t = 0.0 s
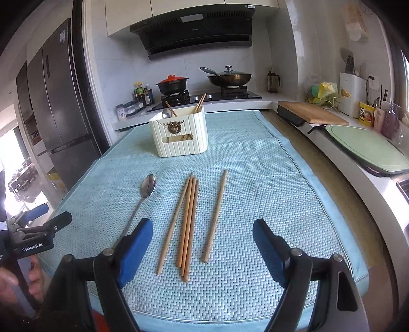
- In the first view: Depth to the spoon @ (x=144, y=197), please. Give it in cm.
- 34.5cm
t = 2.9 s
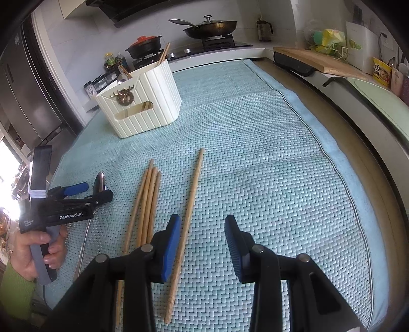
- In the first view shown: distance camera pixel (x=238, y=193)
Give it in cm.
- 31.7cm
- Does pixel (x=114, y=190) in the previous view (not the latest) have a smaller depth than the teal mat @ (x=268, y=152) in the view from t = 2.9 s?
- No
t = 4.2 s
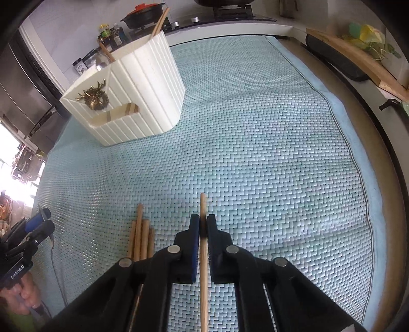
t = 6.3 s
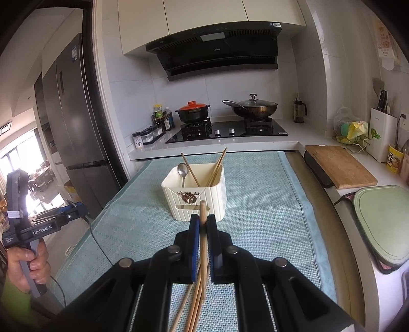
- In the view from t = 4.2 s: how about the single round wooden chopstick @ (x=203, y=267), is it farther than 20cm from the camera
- No
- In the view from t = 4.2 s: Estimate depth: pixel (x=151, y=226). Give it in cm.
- 15.8cm
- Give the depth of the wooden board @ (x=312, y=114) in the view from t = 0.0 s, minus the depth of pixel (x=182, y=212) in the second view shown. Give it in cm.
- 27.1cm
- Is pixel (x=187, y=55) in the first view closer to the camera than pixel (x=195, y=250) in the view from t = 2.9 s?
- No
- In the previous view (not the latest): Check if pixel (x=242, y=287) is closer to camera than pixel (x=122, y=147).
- Yes
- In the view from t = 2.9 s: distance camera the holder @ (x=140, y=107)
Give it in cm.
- 27.8cm
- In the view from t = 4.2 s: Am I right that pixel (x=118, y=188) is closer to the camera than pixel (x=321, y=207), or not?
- No
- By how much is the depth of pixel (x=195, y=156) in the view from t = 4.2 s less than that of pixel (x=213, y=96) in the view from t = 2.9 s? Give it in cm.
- 17.2cm
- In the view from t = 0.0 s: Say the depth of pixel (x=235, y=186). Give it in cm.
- 33.4cm
